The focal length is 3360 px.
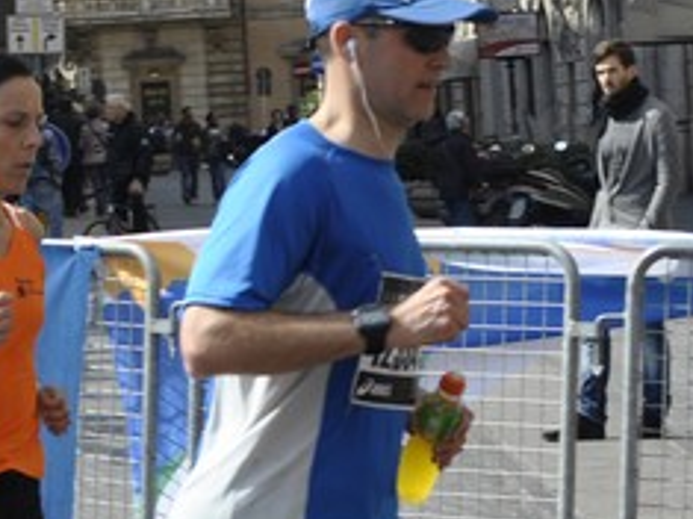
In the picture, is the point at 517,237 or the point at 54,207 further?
the point at 54,207

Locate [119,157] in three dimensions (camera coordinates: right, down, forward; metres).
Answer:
(-2.66, -1.19, 39.51)

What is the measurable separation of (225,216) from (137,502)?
2.82m

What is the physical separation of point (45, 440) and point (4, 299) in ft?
5.66

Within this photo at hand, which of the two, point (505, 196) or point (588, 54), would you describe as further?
point (588, 54)

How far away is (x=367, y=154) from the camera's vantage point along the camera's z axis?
505cm

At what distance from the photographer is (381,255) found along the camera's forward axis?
16.6ft

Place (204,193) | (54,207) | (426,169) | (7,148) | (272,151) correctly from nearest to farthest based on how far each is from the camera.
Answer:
(272,151) < (7,148) < (54,207) < (426,169) < (204,193)

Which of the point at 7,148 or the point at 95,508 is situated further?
the point at 95,508

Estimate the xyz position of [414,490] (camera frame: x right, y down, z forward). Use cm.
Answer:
(11, 37, 532)

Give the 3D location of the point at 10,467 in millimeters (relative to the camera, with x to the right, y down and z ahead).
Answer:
(-638, 395, 6388)

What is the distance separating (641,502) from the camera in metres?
7.04

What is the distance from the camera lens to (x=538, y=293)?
7154 mm

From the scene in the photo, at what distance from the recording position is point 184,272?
7757 mm

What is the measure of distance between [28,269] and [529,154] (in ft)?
109

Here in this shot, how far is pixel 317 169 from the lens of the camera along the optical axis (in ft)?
16.3

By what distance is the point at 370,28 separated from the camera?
5.05 meters

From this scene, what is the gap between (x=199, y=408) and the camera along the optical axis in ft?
24.9

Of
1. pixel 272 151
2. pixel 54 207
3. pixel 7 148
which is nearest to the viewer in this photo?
pixel 272 151

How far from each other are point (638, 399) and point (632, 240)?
473 mm

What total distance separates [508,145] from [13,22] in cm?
1179

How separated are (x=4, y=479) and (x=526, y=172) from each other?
29.8m

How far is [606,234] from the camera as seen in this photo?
24.1 feet
